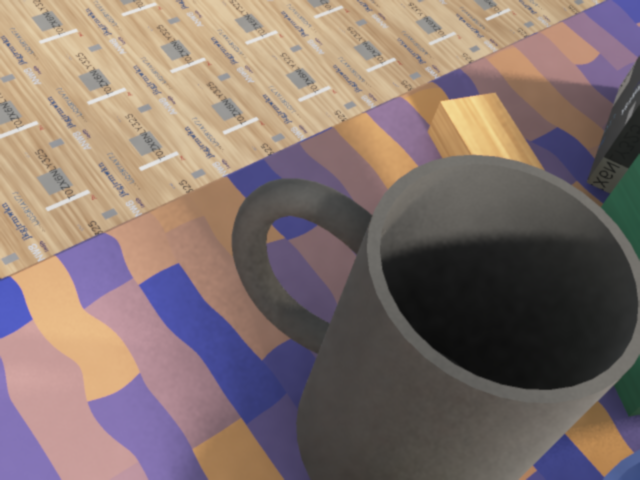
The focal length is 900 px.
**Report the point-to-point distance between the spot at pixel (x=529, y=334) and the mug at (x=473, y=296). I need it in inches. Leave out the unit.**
0.8

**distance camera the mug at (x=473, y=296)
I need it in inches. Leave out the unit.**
10.5

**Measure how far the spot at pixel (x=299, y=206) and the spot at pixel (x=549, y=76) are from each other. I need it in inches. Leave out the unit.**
8.3

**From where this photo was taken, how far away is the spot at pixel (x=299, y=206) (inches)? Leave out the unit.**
8.8

